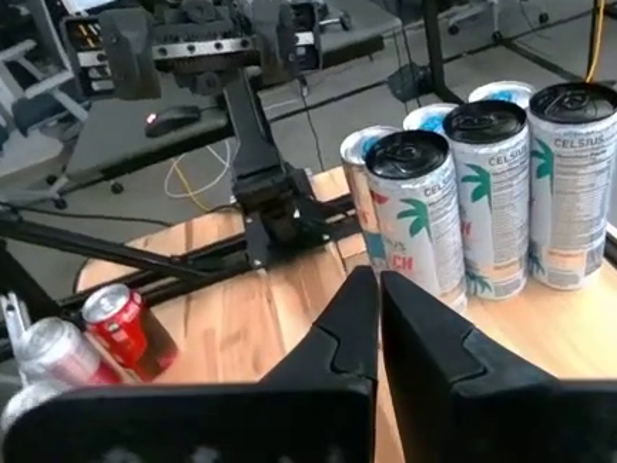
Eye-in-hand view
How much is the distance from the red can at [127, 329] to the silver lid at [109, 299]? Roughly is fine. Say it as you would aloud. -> Four centimetres.
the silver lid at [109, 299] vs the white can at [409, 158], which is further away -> The silver lid.
